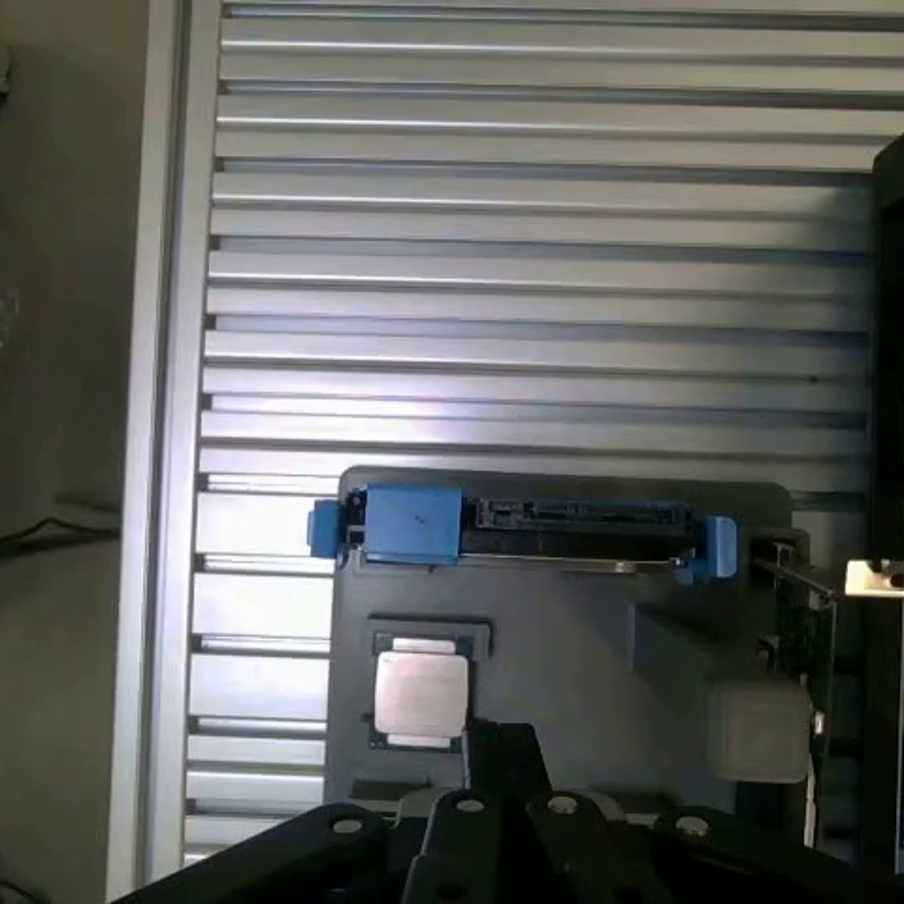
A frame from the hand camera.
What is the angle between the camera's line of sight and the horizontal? 87°
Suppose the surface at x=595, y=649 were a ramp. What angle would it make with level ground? 0°
